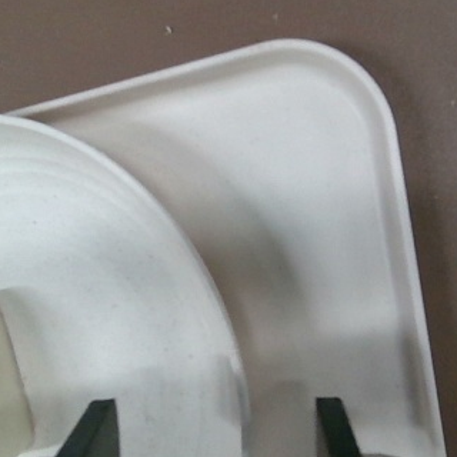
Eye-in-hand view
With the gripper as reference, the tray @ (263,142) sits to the right.
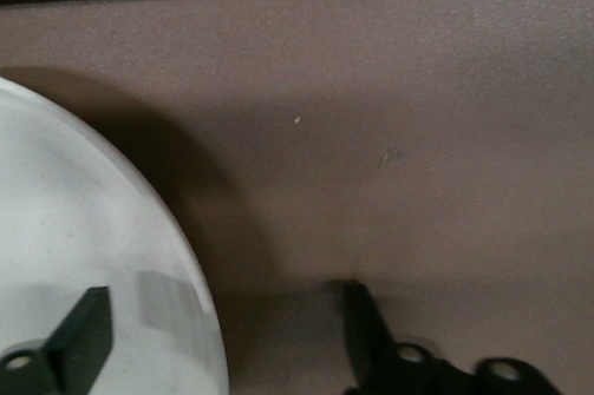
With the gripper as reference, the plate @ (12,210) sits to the left.
